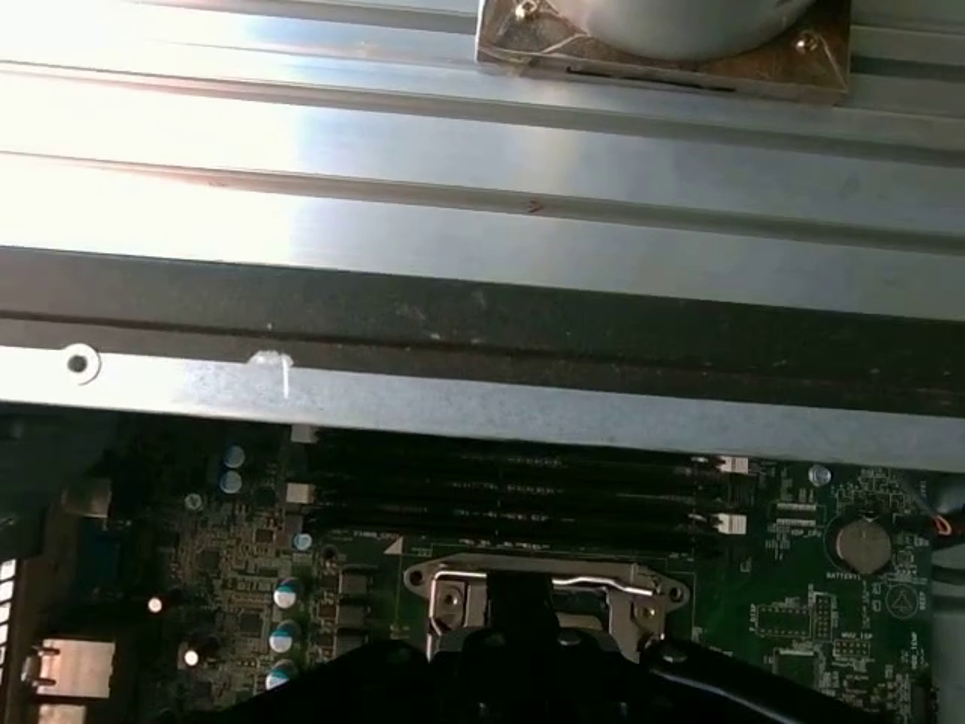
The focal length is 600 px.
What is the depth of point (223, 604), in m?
0.212
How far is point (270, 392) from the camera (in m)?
0.071
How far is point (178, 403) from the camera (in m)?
0.071
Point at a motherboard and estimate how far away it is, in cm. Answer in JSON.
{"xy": [299, 546], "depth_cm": 20.6}
